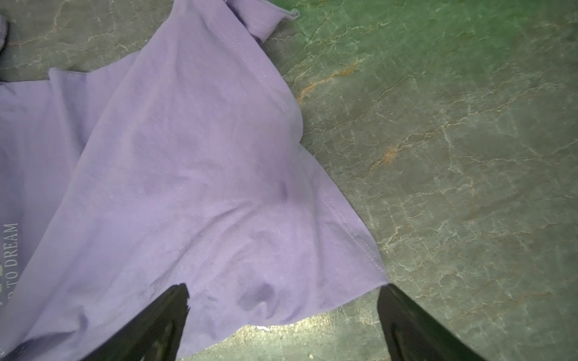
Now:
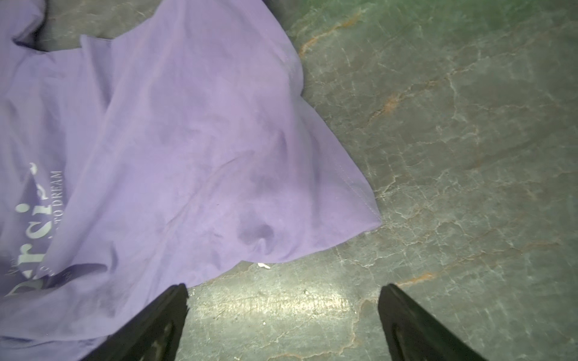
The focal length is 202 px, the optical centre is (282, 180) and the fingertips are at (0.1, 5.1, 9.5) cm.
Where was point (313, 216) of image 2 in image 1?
[318, 274]
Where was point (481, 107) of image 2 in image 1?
[474, 160]
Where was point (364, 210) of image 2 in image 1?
[370, 267]
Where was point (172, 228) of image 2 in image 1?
[158, 291]
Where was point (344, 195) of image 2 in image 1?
[349, 251]
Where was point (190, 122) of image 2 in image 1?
[179, 169]
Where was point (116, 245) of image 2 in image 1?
[86, 310]
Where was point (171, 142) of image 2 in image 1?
[157, 190]
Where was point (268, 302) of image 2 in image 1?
out of view
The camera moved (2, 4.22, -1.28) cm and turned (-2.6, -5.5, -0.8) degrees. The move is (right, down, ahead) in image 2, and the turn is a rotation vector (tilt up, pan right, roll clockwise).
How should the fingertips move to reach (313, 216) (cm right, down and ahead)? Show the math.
Match in image 1: (318, 274)
Lens distortion: small, but non-square pixels can throw off triangulation
Depth by eye: about 21.1 cm
Right of the camera: about 3.2 cm
Down from the camera: about 3.6 cm
From the fingertips = (right, down, depth) - fingertips = (3.2, 3.6, 21.1) - (0.1, 5.1, 9.5) = (3.1, -1.5, 11.6) cm
Between the fingers? no
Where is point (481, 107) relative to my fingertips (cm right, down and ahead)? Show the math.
Match in image 1: (474, 160)
Lens distortion: small, but non-square pixels can throw off triangulation
Depth by eye: about 20.4 cm
Right of the camera: about 20.1 cm
Down from the camera: about -6.8 cm
From the fingertips = (right, down, depth) - fingertips = (20.1, -6.8, 20.4) - (0.1, 5.1, 9.5) = (20.0, -11.9, 10.9) cm
Between the fingers? no
